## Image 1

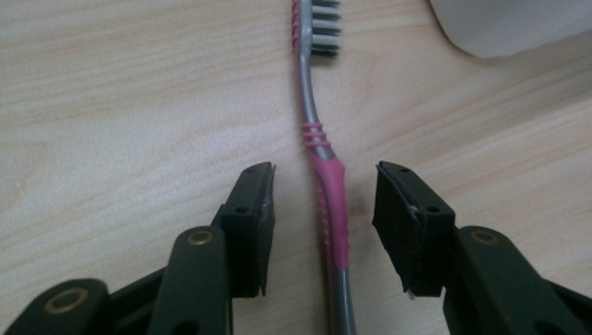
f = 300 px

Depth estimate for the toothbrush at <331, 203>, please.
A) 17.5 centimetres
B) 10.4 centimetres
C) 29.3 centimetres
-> B) 10.4 centimetres
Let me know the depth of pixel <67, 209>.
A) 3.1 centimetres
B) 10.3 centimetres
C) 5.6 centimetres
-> B) 10.3 centimetres
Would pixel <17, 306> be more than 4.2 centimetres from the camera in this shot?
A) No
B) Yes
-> B) Yes
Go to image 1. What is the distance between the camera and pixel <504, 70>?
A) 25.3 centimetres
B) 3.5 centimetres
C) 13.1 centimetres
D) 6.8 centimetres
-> C) 13.1 centimetres
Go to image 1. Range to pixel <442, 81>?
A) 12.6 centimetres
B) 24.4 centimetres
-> A) 12.6 centimetres
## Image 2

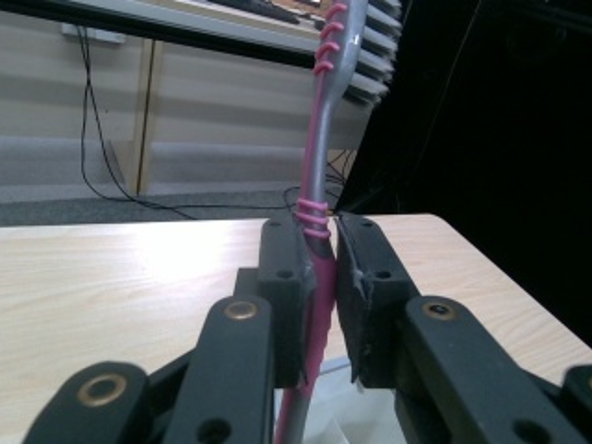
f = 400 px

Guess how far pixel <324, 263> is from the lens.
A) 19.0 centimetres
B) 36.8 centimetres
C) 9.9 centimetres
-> C) 9.9 centimetres
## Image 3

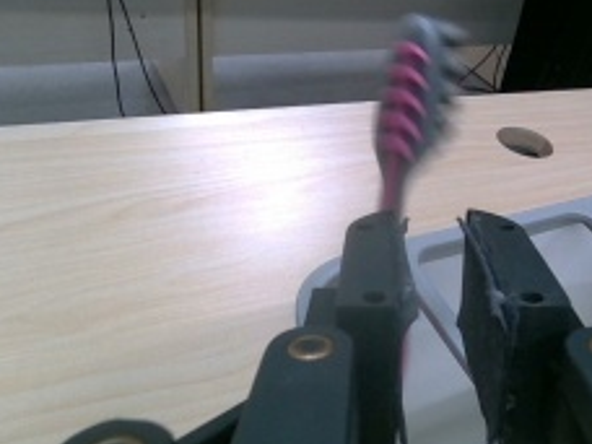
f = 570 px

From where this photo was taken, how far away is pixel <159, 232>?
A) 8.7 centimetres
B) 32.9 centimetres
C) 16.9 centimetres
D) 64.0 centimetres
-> B) 32.9 centimetres
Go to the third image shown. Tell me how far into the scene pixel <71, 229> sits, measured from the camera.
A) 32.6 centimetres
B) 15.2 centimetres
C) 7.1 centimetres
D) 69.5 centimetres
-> A) 32.6 centimetres
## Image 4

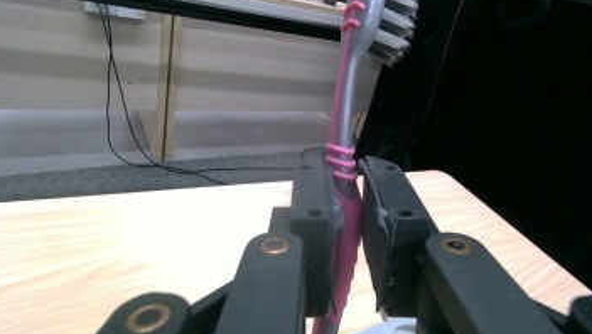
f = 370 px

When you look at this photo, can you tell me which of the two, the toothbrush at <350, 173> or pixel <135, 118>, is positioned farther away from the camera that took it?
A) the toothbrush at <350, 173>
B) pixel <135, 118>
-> B) pixel <135, 118>
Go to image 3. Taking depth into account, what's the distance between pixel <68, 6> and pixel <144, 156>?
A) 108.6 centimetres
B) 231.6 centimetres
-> A) 108.6 centimetres
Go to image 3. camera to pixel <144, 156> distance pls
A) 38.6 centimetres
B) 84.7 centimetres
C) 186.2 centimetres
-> A) 38.6 centimetres
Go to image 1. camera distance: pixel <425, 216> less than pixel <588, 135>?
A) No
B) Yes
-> B) Yes
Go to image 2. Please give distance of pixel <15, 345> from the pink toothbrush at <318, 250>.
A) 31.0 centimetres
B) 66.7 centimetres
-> A) 31.0 centimetres
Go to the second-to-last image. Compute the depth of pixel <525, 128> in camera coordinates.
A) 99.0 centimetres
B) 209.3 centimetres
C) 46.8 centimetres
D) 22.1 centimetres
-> C) 46.8 centimetres
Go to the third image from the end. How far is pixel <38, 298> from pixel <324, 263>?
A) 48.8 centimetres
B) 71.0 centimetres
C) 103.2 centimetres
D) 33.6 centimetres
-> D) 33.6 centimetres
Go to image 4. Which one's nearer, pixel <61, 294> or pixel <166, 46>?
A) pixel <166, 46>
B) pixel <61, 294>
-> B) pixel <61, 294>
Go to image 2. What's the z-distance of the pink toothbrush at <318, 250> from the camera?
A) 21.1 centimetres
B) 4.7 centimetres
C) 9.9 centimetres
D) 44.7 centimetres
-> C) 9.9 centimetres
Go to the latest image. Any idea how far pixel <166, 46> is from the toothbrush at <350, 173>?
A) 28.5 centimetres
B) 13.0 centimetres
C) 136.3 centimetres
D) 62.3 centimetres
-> C) 136.3 centimetres
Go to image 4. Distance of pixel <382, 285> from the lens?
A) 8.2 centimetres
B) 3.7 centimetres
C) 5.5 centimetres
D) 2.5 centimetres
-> A) 8.2 centimetres
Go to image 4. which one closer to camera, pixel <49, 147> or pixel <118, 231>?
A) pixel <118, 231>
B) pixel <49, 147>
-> A) pixel <118, 231>
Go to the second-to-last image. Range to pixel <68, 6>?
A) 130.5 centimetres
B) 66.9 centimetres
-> A) 130.5 centimetres
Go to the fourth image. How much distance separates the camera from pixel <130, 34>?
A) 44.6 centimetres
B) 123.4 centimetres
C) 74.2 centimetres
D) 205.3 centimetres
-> B) 123.4 centimetres
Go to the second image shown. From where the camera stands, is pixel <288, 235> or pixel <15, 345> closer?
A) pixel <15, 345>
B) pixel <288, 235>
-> B) pixel <288, 235>
